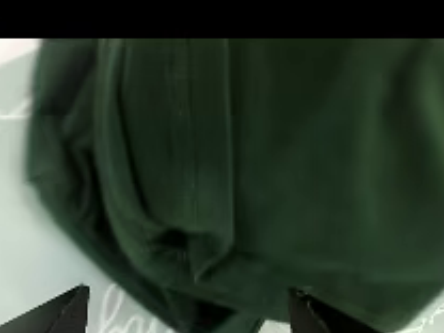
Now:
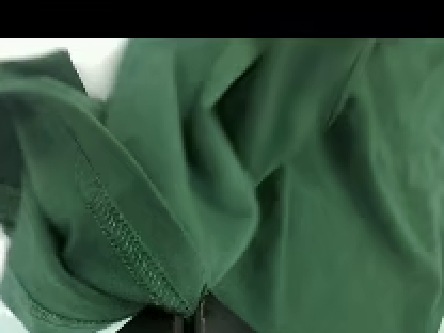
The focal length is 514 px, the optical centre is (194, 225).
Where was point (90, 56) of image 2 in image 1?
out of view
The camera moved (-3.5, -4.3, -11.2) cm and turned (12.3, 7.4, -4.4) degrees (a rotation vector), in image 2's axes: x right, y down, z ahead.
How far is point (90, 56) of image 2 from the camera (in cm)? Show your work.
Same point in image 1: out of view, so can't triangulate
Depth by eye ≈ 30.7 cm
